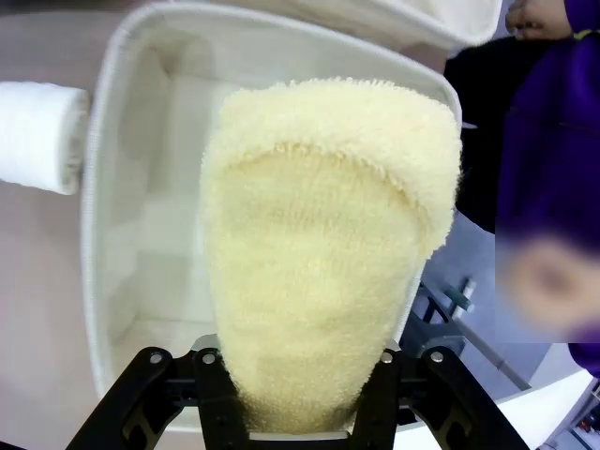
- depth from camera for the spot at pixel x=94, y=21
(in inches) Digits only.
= 8.3
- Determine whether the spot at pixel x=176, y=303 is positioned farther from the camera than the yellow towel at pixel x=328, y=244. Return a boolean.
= True
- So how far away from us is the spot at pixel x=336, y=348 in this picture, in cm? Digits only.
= 8.8
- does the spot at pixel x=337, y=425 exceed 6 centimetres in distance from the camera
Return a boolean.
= True
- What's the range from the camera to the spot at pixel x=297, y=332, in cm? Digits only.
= 8.7
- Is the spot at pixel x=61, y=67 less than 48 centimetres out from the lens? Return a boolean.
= True
